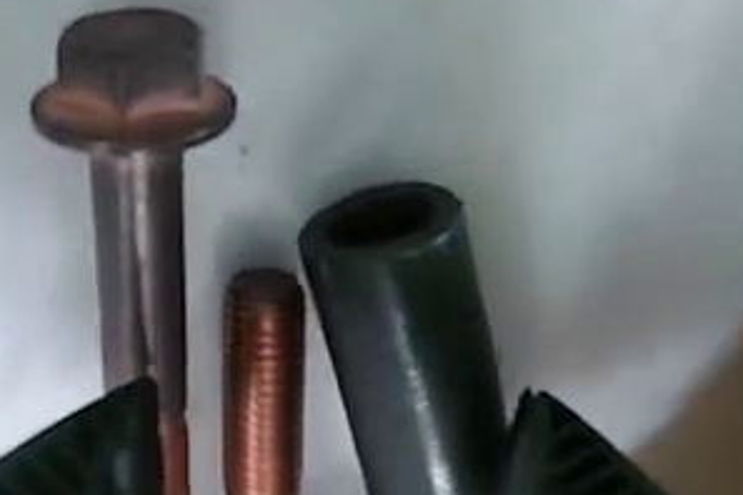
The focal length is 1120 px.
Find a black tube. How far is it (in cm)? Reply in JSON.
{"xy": [389, 256], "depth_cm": 12.4}
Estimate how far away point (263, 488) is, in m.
0.143
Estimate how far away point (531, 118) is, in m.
0.133
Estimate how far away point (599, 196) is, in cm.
13.8
